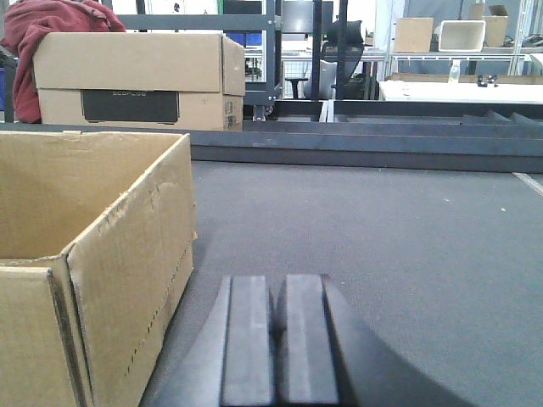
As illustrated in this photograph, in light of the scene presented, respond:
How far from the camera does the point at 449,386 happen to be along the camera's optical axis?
401 millimetres

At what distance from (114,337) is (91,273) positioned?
0.069 metres

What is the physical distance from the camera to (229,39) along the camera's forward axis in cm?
101.5

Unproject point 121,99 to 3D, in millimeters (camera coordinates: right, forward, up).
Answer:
(-370, 1050, 226)

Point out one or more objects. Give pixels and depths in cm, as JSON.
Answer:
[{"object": "carton", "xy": [93, 253], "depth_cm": 27.0}]

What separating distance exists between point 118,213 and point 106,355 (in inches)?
3.90

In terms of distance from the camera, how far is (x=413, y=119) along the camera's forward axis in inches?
66.46

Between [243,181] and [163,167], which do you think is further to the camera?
[243,181]

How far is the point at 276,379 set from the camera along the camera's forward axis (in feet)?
0.245

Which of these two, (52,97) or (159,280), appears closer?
(159,280)

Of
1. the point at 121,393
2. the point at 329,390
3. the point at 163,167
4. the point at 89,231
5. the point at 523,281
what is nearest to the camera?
the point at 329,390

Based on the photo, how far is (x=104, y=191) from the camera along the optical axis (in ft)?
1.844

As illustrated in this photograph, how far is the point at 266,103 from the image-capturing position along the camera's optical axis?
5.344 feet

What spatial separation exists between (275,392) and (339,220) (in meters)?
0.669

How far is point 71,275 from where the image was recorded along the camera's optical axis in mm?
248

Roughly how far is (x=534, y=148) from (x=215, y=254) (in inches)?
29.10

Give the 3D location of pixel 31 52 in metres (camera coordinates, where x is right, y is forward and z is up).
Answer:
(-0.585, 1.036, 0.339)

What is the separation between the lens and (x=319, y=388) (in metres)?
0.072
